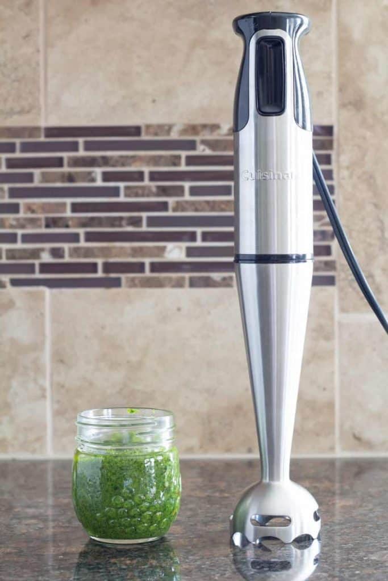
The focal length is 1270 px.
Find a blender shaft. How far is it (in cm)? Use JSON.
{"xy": [275, 353], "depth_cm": 90.0}
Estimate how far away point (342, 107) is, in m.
1.225
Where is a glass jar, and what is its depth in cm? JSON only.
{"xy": [126, 474], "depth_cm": 91.3}
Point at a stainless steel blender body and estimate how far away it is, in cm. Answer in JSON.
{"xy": [271, 260], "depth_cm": 89.1}
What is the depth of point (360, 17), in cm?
122.4
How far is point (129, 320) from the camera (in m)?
1.229
